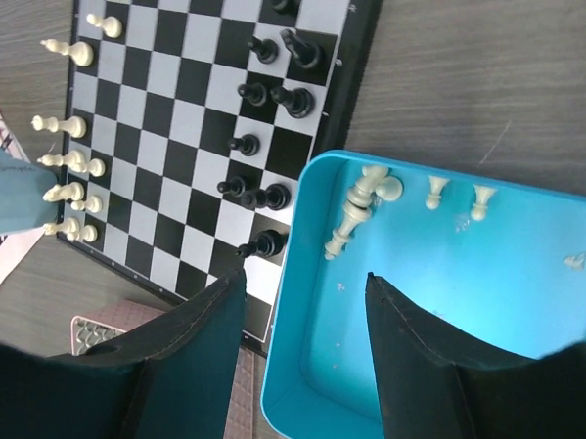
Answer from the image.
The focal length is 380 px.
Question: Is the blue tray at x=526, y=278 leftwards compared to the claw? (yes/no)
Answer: no

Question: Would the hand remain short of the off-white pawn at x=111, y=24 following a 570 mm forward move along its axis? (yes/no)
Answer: no

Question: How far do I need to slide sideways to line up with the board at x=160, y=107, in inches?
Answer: left by 5 in

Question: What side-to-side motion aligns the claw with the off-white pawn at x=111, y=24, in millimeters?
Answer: left by 164 mm

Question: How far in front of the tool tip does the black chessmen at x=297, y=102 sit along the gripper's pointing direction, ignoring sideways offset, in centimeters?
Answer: 14 cm

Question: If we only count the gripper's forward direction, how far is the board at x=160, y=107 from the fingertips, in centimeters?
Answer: 19 cm

